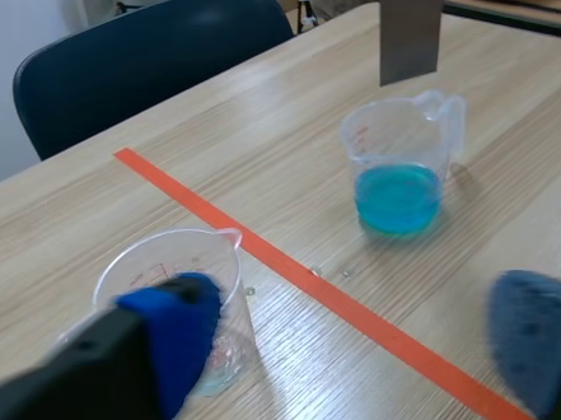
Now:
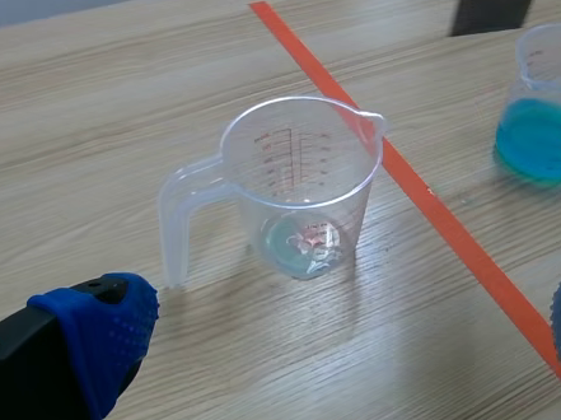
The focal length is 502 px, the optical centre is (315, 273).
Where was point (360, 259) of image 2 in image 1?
[264, 357]
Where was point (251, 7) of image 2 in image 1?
[116, 156]
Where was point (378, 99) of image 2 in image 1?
[248, 205]
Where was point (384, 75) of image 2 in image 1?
[249, 182]
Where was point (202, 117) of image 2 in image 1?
[90, 270]
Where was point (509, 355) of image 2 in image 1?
[421, 402]
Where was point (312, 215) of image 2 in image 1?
hidden
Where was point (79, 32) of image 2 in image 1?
out of view
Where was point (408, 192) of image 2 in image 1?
[294, 281]
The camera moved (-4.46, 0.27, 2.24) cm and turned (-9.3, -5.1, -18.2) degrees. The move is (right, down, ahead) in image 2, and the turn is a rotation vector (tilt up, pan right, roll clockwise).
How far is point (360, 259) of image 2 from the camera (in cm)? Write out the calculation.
Match in image 1: (264, 357)
Lens distortion: small
Corrected for the turn = (264, 357) rotated by (9.3, 5.1, 18.2) degrees = (298, 263)
Parallax in x = 298 - 360 = -62 px
Pixels from centre = 298 - 315 = -17 px
Depth = (focal length * move right - pixels from centre * move ahead) / parallax = (502 * (-4.46) - (-17) * 2.24) / (-62) = (-2238.92 - (-38.08)) / (-62) = -2200.84 / (-62) = 35.5 cm
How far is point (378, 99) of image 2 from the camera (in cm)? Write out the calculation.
Match in image 1: (248, 205)
Lens distortion: small
Corrected for the turn = (248, 205) rotated by (9.3, 5.1, 18.2) degrees = (329, 110)
Parallax in x = 329 - 378 = -49 px
Pixels from centre = 329 - 315 = 14 px
Depth = (focal length * move right - pixels from centre * move ahead) / parallax = (502 * (-4.46) - 14 * 2.24) / (-49) = (-2238.92 - 31.36) / (-49) = -2270.28 / (-49) = 46.3 cm
